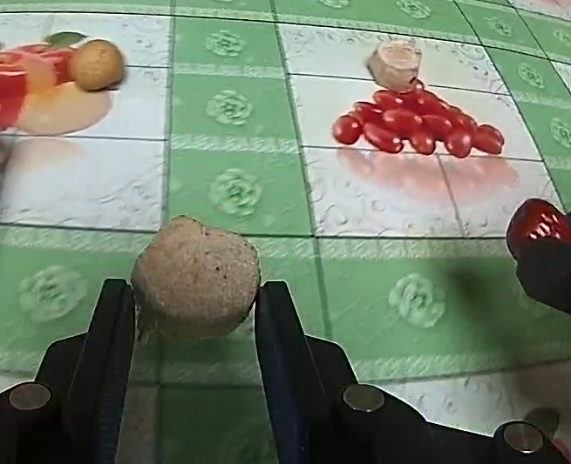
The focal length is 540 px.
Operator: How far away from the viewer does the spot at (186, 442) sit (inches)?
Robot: 6.1 inches
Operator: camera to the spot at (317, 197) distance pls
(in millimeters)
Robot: 221 millimeters
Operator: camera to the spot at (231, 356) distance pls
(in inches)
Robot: 6.9 inches
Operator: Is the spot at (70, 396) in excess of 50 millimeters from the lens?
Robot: yes
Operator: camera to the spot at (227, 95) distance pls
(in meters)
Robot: 0.245 meters
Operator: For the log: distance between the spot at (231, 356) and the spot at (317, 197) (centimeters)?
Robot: 7.8 centimeters
